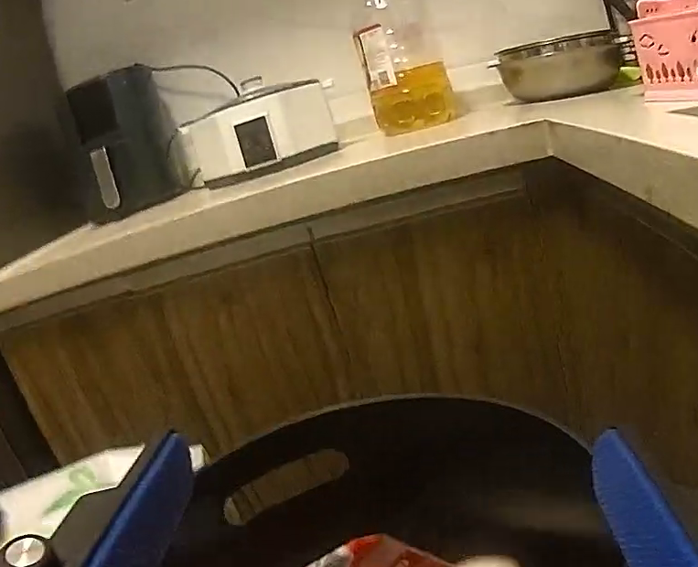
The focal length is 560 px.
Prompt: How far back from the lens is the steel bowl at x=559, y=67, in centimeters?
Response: Depth: 91.9 centimeters.

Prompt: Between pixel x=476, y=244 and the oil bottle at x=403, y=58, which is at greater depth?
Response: I think the oil bottle at x=403, y=58.

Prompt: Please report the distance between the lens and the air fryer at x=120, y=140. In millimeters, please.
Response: Somewhere near 1039 millimeters.

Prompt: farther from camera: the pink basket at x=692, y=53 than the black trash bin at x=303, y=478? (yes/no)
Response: Yes

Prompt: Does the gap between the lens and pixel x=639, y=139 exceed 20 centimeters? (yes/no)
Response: Yes

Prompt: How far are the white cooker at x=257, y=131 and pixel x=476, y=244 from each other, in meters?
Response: Roughly 0.436 meters in a straight line.

